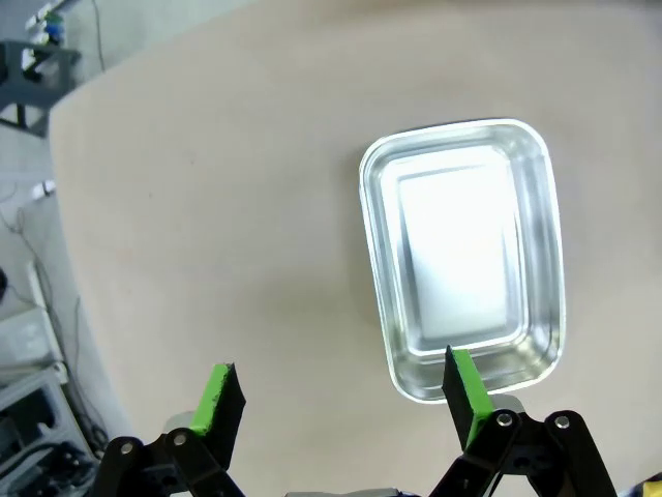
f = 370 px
* **point column 647, row 226/point column 109, row 323 farther from lens:** point column 109, row 323
* **point column 424, row 426 depth (from camera):** 31.9 centimetres
* **line length point column 424, row 426 to point column 109, row 323:** 32.9 centimetres
* **point column 253, row 380 z-depth:** 32.6 centimetres
* **point column 578, row 193/point column 453, row 376 closer to camera:** point column 453, row 376
